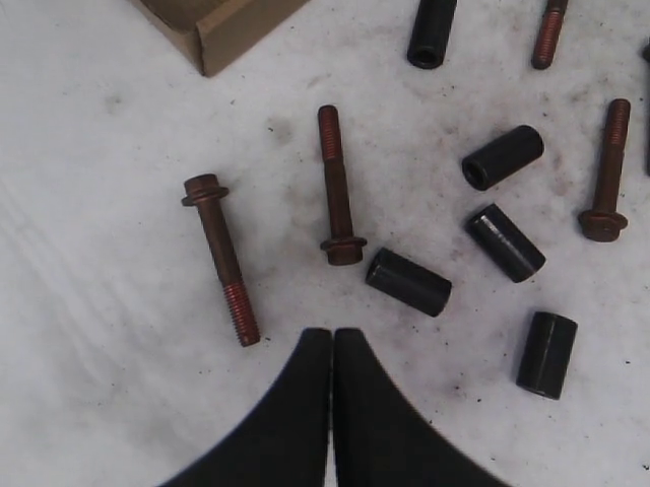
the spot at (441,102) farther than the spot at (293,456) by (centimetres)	17.9
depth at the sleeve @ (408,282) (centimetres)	21.2
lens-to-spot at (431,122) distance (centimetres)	24.4
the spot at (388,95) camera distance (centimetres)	24.4
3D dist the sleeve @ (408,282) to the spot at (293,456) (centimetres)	15.0
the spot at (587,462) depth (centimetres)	22.0
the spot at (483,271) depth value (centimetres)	23.2
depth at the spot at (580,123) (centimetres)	25.3
